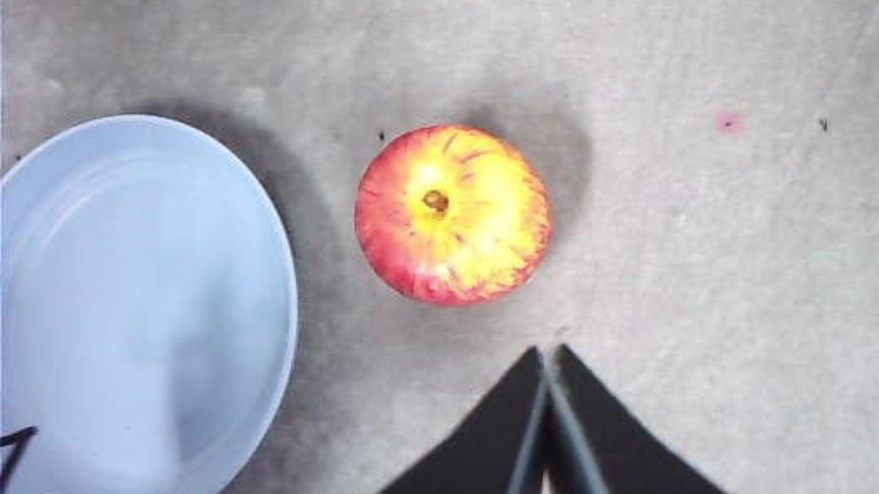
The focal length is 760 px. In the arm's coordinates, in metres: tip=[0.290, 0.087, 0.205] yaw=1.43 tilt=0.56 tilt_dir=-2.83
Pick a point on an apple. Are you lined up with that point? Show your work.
Apple: at (454, 217)
Spot straight below the gripper: (667, 337)
Gap right in the image ≈ -0.072 m
Gap up in the image ≈ 0.045 m
Image right, in the arm's axes = (cos(yaw), sin(yaw)) = (cos(1.43), sin(1.43)) = (0.140, 0.990)
Image up, in the arm's axes = (-sin(yaw), cos(yaw)) = (-0.990, 0.140)
Move = gap right * image right + gap up * image up = -0.072 * (0.140, 0.990) + 0.045 * (-0.990, 0.140) = (-0.055, -0.065) m
Target = tip + move = (0.290, 0.087) + (-0.055, -0.065) = (0.235, 0.022) m
Length of the move = sqrt((-0.055)^2 + (-0.065)^2) = 0.085 m
Lined up (within 0.02 m)? 0.085 >= 0.02, so no
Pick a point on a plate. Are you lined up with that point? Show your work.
Plate: at (152, 298)
Spot straight below the gripper: (667, 337)
Gap right in the image ≈ -0.261 m
Gap up in the image ≈ 0.015 m
Image right, in the arm's axes = (cos(yaw), sin(yaw)) = (cos(1.43), sin(1.43)) = (0.140, 0.990)
Image up, in the arm's axes = (-sin(yaw), cos(yaw)) = (-0.990, 0.140)
Move = gap right * image right + gap up * image up = -0.261 * (0.140, 0.990) + 0.015 * (-0.990, 0.140) = (-0.051, -0.256) m
Target = tip + move = (0.290, 0.087) + (-0.051, -0.256) = (0.239, -0.169) m
Length of the move = sqrt((-0.051)^2 + (-0.256)^2) = 0.261 m
Lined up (within 0.02 m)? 0.261 >= 0.02, so no
